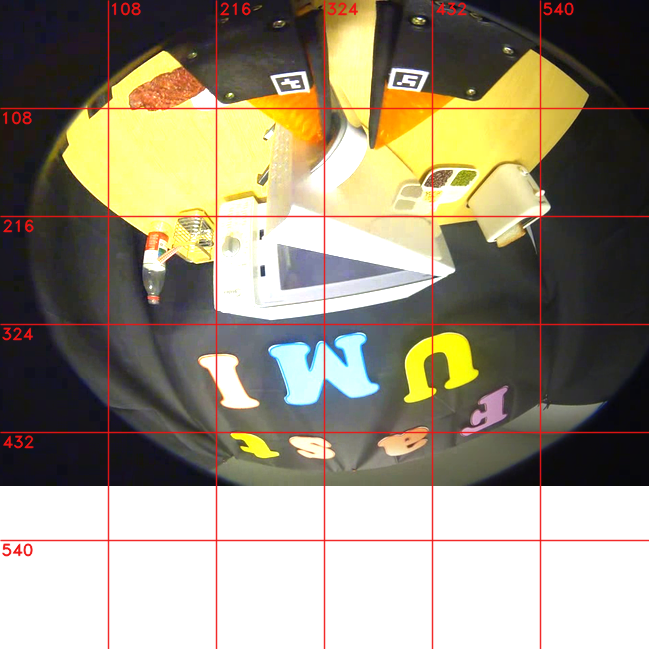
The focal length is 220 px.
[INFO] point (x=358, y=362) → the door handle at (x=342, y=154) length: 77.0 centimetres
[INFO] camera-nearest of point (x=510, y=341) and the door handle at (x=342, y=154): the door handle at (x=342, y=154)
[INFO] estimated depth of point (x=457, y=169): 40.0 centimetres
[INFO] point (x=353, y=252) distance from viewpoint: 15.5 centimetres
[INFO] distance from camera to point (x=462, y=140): 33.1 centimetres
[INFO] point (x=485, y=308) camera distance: 66.3 centimetres
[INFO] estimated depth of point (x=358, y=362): 65.9 centimetres
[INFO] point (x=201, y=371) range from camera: 59.0 centimetres
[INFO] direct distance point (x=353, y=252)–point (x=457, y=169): 41.4 centimetres
